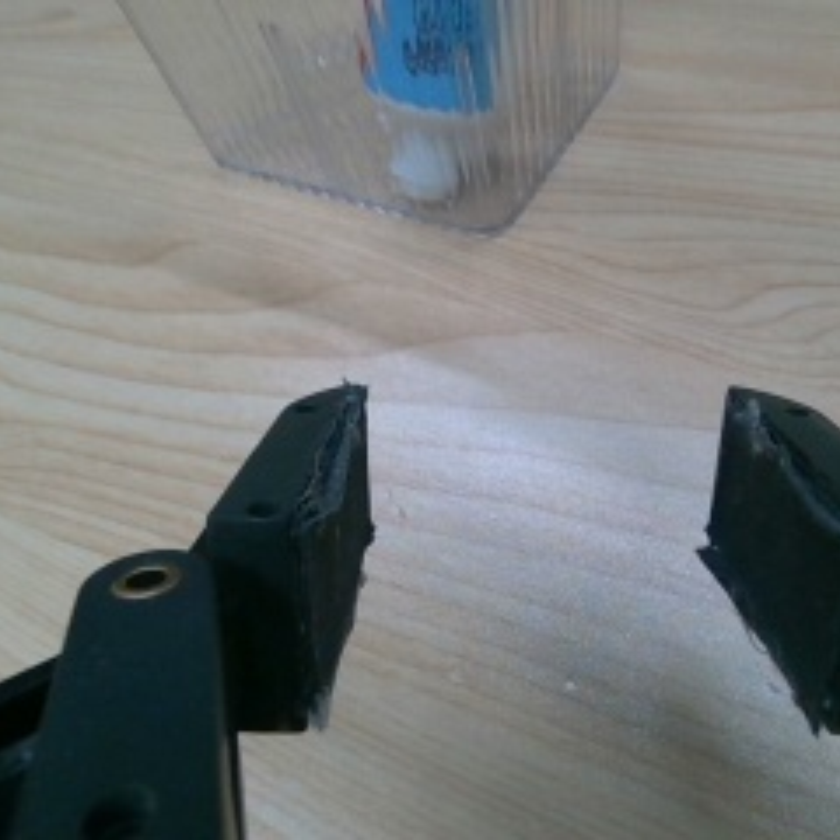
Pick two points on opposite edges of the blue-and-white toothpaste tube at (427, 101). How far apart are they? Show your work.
True size ≈ 2.6 cm
Edge pixels: (376, 101), (495, 101)
Size in the image = 495 - 376 = 119 px
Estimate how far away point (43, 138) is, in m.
0.250
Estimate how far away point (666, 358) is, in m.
0.162
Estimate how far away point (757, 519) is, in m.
0.092
